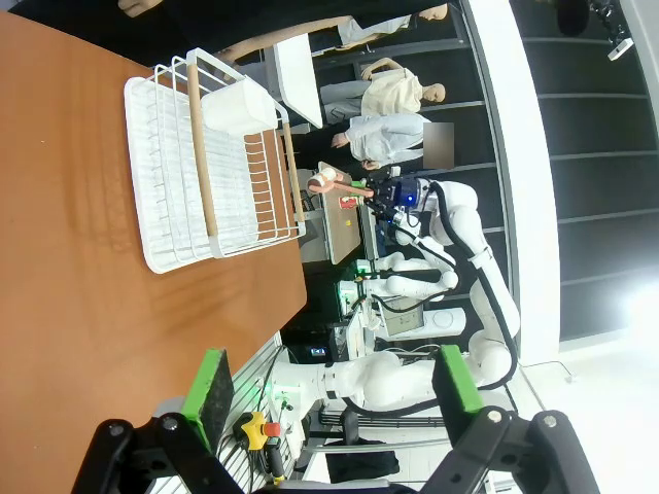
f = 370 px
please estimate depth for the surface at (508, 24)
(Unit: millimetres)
3101 mm.

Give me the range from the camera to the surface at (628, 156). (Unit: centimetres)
311.0 cm.

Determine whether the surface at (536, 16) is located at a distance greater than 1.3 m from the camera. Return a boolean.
True

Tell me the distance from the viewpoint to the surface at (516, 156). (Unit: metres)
3.369 m.

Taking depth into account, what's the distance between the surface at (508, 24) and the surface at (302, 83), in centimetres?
315.5 cm.

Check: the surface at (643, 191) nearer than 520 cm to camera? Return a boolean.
True

